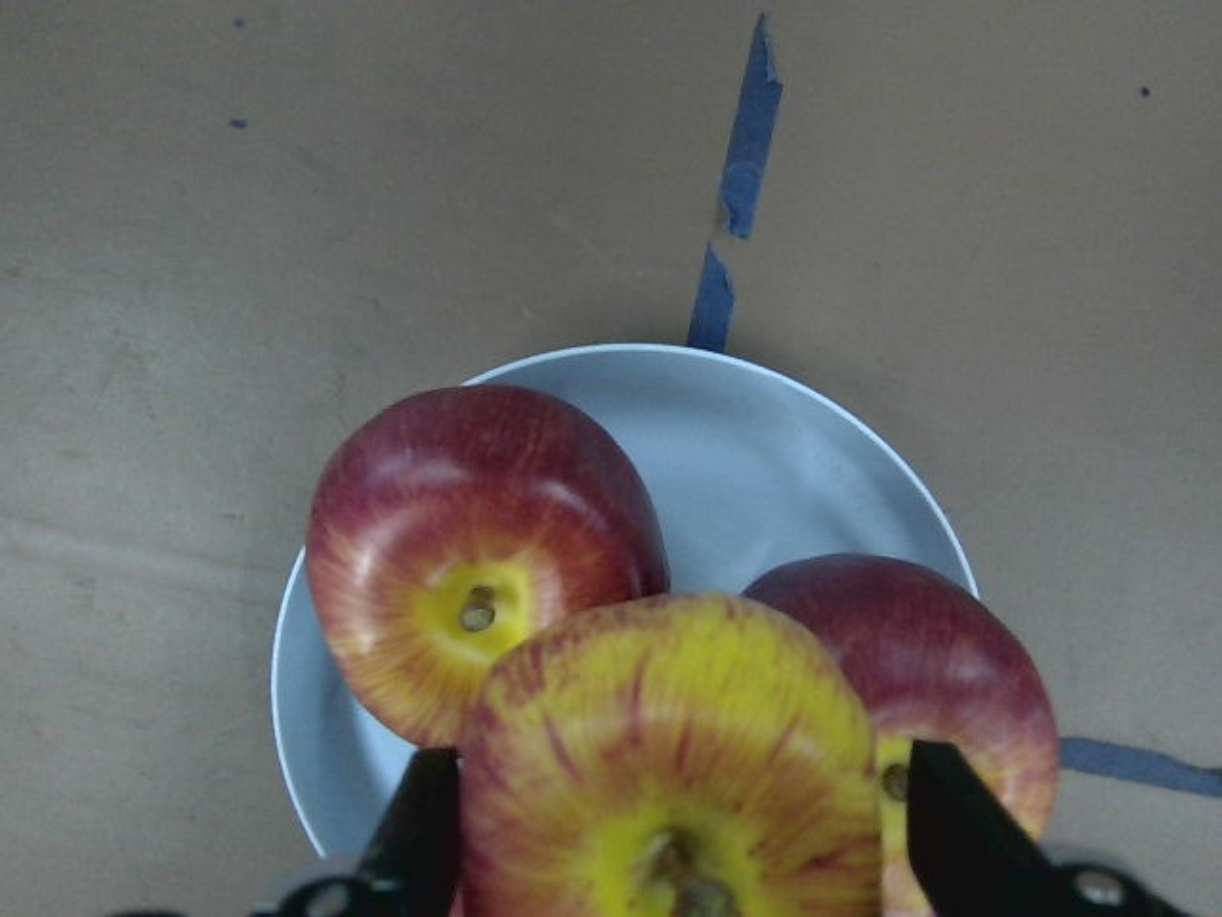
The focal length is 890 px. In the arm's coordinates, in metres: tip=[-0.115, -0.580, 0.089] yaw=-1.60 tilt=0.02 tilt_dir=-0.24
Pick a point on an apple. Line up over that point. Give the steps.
Apple: pixel (669, 738)
Where the gripper would land: (680, 778)
Error right in the image: about -0.004 m
Error up in the image: about 0.024 m
Image right, in the arm's axes = (cos(yaw), sin(yaw)) = (cos(-1.60), sin(-1.60)) = (-0.029, -1.000)
Image up, in the arm's axes = (-sin(yaw), cos(yaw)) = (1.000, -0.029)
Move = error right * image right + error up * image up = -0.004 * (-0.029, -1.000) + 0.024 * (1.000, -0.029) = (0.024, 0.003) m
New position = tip + move = (-0.115, -0.580) + (0.024, 0.003) = (-0.091, -0.577) m
Distance to move = sqrt(0.024^2 + 0.003^2) = 0.024 m
Lined up already (within 0.02 m)? 0.024 >= 0.02, so no
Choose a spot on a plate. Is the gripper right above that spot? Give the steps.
Plate: pixel (764, 449)
Where the gripper would land: (680, 778)
Error right in the image: about 0.027 m
Error up in the image: about 0.053 m
Image right, in the arm's axes = (cos(yaw), sin(yaw)) = (cos(-1.60), sin(-1.60)) = (-0.029, -1.000)
Image up, in the arm's axes = (-sin(yaw), cos(yaw)) = (1.000, -0.029)
Move = error right * image right + error up * image up = 0.027 * (-0.029, -1.000) + 0.053 * (1.000, -0.029) = (0.052, -0.029) m
New position = tip + move = (-0.115, -0.580) + (0.052, -0.029) = (-0.063, -0.609) m
Distance to move = sqrt(0.052^2 + (-0.029)^2) = 0.060 m
Lined up (within 0.02 m)? 0.060 >= 0.02, so no
